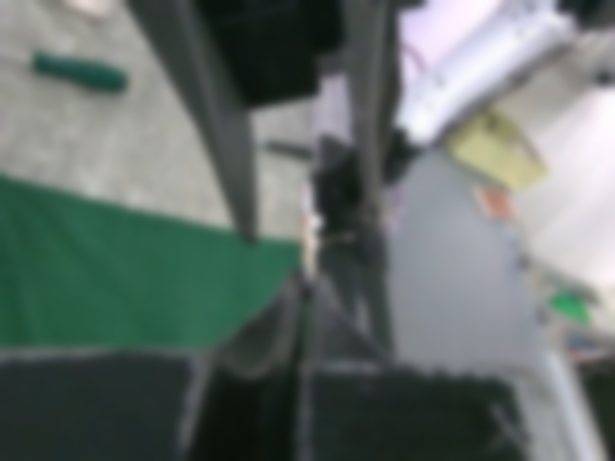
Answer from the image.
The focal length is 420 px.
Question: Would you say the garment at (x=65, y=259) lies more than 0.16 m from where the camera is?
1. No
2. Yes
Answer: 2

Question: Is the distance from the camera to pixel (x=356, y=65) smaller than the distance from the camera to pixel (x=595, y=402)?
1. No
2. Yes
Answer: 2

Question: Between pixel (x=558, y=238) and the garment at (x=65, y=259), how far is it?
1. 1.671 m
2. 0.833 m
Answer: 1

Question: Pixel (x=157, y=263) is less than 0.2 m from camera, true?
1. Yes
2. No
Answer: 2

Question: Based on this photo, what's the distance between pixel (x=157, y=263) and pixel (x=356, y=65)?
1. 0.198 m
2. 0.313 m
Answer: 2

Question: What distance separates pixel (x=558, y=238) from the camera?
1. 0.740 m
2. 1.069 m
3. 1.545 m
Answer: 3

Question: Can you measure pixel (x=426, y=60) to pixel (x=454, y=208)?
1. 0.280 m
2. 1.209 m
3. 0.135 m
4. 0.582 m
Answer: 1

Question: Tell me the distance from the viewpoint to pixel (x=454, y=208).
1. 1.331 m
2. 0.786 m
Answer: 2

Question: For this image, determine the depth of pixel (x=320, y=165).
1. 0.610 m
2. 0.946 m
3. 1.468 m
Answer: 1

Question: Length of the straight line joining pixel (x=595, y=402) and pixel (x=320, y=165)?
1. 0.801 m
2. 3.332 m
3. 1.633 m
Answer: 1

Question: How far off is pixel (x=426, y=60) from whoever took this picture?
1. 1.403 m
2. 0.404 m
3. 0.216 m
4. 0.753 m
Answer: 4

